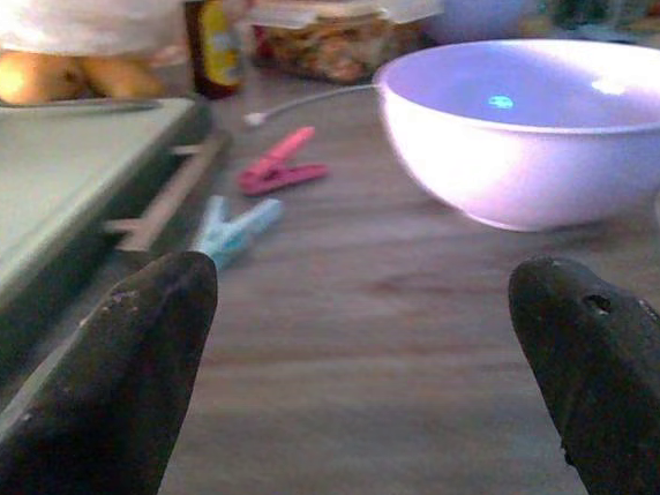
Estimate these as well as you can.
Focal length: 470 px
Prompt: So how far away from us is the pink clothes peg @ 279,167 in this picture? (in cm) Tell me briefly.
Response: It's 25.7cm away.

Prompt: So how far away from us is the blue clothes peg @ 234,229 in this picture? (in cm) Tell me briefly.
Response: It's 20.9cm away.

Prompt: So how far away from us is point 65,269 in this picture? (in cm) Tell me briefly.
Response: It's 18.6cm away.

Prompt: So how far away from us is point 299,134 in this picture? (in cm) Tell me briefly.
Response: It's 26.6cm away.

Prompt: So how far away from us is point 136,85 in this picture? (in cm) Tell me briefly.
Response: It's 38.0cm away.

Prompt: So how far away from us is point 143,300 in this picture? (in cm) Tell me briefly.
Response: It's 7.2cm away.

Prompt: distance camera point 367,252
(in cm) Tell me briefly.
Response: Roughly 20.5cm from the viewpoint.

